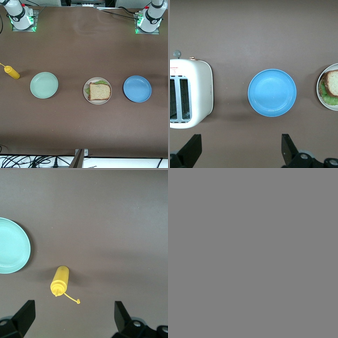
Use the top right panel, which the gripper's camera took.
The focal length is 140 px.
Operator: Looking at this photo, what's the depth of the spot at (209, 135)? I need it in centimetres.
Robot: 59.7 cm
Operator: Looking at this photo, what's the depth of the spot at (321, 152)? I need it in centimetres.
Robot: 61.1 cm
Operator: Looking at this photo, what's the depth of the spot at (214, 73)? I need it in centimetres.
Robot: 57.0 cm
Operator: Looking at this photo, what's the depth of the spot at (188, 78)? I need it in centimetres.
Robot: 41.0 cm
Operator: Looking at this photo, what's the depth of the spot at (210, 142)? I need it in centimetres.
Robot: 60.0 cm
